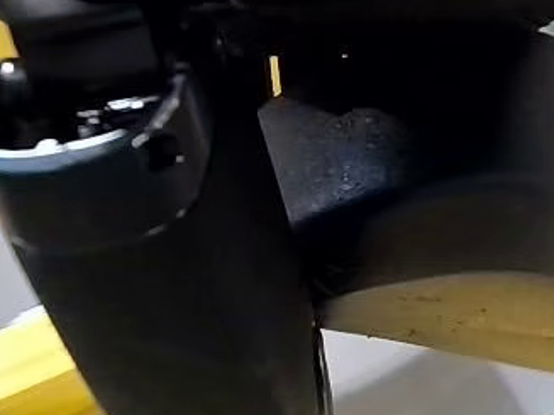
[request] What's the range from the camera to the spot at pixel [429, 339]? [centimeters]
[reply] 9.1
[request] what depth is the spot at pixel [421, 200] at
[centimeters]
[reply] 7.0
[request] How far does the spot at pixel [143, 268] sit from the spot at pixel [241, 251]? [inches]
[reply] 0.4
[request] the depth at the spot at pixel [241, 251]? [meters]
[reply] 0.061
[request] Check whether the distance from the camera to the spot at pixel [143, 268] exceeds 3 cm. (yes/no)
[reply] Yes
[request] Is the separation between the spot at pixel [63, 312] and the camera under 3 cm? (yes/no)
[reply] No
